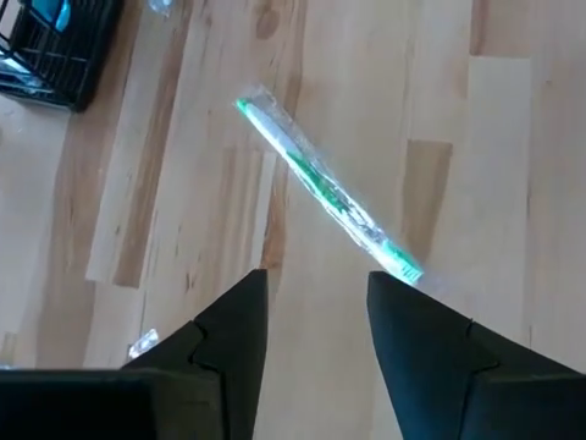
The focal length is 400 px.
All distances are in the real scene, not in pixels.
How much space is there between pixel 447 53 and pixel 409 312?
27.5 cm

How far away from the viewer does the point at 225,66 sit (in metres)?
0.311

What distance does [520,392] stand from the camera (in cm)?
4.8

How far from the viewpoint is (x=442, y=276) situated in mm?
268

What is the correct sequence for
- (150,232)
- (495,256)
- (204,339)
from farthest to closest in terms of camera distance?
(150,232) > (495,256) > (204,339)

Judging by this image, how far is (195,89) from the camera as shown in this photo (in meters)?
0.310

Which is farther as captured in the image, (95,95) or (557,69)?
(95,95)

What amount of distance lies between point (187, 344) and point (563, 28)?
34.9 centimetres

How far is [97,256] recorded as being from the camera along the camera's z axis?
0.293 meters

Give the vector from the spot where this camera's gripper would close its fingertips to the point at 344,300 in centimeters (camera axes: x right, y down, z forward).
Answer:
(2.9, 3.4, 16.1)

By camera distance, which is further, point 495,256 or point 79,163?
point 79,163

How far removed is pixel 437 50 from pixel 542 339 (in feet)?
0.697

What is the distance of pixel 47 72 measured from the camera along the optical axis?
307mm

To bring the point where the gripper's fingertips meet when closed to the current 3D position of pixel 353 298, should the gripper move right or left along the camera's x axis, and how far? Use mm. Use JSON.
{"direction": "right", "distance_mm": 35}

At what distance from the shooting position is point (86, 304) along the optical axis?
287mm

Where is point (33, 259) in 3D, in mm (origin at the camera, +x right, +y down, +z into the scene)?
(-201, 31, 297)

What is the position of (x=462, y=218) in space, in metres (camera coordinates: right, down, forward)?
(0.115, -0.001, 0.274)

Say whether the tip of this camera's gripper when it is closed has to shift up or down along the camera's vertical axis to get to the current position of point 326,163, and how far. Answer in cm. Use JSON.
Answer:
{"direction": "up", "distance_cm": 6.1}

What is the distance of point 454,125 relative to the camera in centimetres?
28.6

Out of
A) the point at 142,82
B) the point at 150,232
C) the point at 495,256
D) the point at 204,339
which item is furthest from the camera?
the point at 142,82

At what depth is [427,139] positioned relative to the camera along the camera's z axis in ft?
0.938

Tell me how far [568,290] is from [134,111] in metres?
0.336

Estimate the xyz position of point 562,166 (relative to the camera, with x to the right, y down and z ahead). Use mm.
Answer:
(183, -36, 274)

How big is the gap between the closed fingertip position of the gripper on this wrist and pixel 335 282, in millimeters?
167

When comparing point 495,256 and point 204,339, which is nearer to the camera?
point 204,339

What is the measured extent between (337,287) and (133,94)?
0.221m

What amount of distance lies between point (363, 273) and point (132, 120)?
0.702ft
